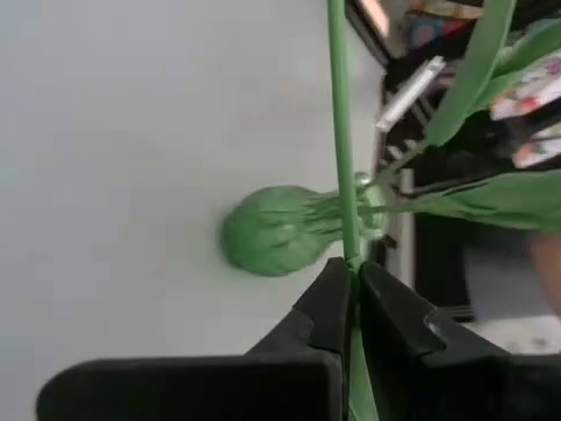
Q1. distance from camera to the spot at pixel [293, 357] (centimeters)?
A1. 3.6 centimeters.

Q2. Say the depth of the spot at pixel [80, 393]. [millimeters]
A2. 38 millimeters.

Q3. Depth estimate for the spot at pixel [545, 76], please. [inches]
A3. I'd estimate 83.4 inches.

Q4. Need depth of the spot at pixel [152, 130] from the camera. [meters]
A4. Estimated at 0.305 meters.

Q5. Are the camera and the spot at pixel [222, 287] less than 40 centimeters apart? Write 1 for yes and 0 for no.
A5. 1

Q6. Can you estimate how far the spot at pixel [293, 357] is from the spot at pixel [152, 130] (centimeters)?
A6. 29.7 centimeters or so.

